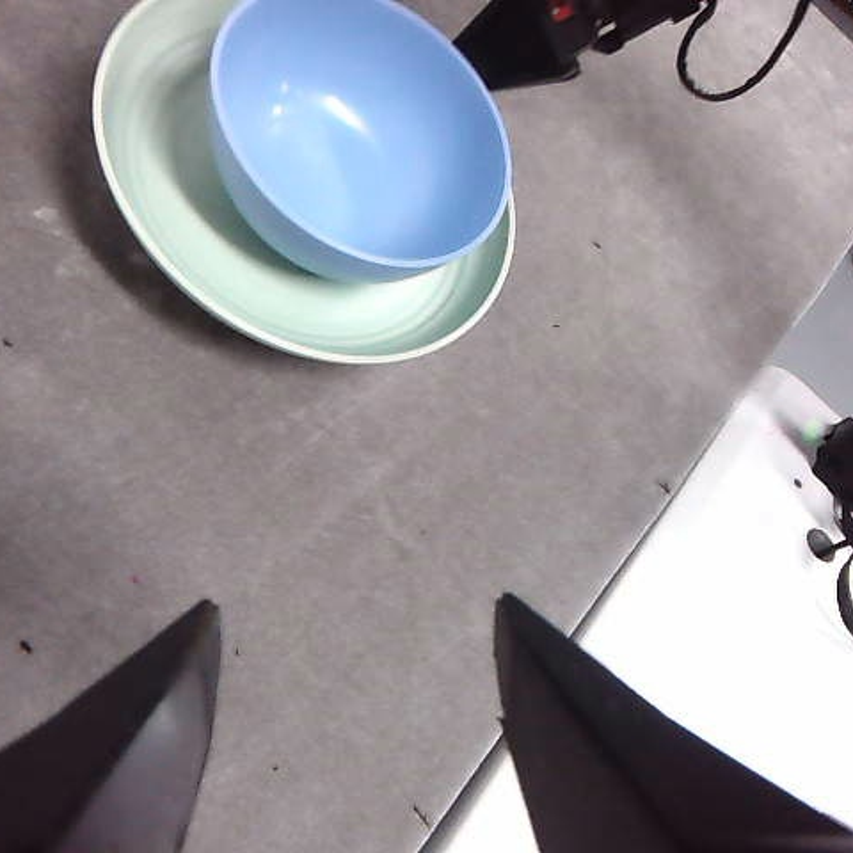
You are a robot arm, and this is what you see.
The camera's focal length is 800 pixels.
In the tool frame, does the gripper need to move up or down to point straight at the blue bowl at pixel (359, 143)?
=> up
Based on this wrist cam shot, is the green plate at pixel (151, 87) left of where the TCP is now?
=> yes
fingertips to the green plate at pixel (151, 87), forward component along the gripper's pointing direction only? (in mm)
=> around 317 millimeters
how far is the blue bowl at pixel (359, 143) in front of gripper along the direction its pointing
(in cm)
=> around 34.7 centimeters
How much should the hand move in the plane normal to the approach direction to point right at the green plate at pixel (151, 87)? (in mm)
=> left: 101 millimeters / up: 88 millimeters
